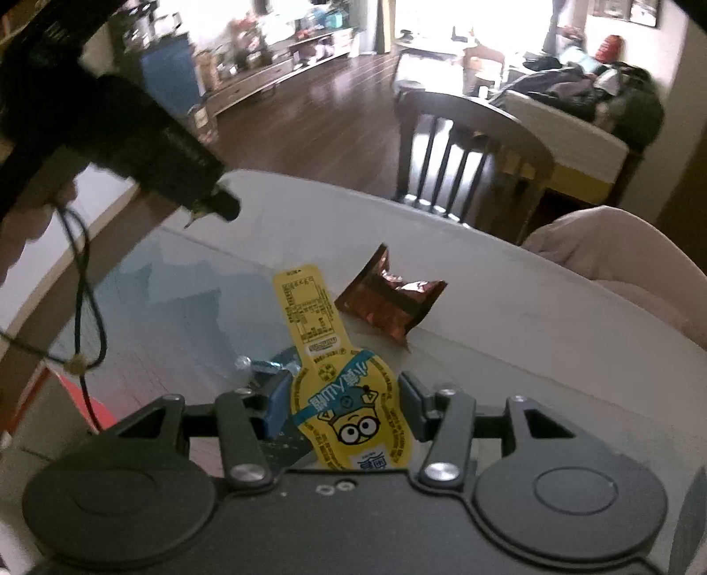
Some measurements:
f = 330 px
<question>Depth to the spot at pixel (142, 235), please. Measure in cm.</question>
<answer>154.3 cm</answer>
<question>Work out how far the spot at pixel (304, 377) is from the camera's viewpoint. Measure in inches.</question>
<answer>5.7 in</answer>
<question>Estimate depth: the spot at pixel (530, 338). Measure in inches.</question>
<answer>14.1 in</answer>
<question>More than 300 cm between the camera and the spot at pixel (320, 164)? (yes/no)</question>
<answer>No</answer>
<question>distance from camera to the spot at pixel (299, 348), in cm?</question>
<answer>15.0 cm</answer>
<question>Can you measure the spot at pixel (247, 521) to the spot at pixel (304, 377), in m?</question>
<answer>0.101 m</answer>
